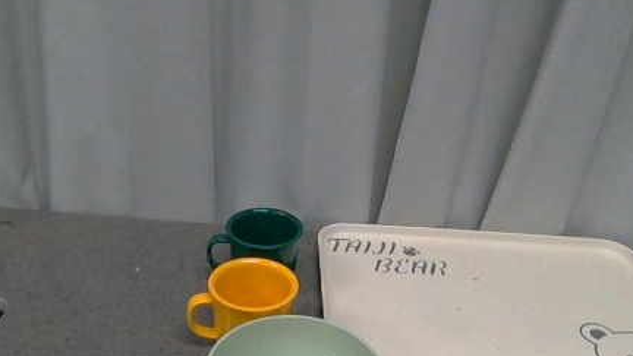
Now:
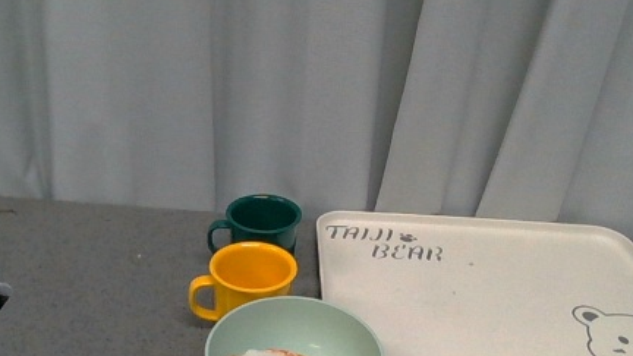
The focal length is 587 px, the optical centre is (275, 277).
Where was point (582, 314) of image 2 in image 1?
[589, 331]
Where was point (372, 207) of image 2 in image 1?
[375, 219]
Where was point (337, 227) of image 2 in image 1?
[339, 240]
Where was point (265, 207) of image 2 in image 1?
[266, 221]
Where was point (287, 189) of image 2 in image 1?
[288, 202]
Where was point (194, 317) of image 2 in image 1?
[192, 334]
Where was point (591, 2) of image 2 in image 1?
[599, 13]
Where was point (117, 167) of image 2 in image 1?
[116, 178]
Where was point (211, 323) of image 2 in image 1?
[210, 341]
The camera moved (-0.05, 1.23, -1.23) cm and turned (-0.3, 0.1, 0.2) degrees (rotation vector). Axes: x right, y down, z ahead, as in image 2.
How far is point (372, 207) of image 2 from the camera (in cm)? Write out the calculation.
Match in image 1: (375, 219)
Lens distortion: small
Corrected for the turn = (375, 219) rotated by (0.3, -0.1, -0.2) degrees = (374, 216)
Shift in y = 216 - 207 = 9 px, too small to triangulate
Estimated depth ≈ 72.3 cm
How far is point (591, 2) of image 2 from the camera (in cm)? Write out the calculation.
Match in image 1: (599, 13)
Lens distortion: small
Corrected for the turn = (599, 13) rotated by (0.3, -0.1, -0.2) degrees = (598, 8)
Shift in x = 598 - 591 = 7 px, too small to triangulate
Estimated depth ≈ 56.1 cm
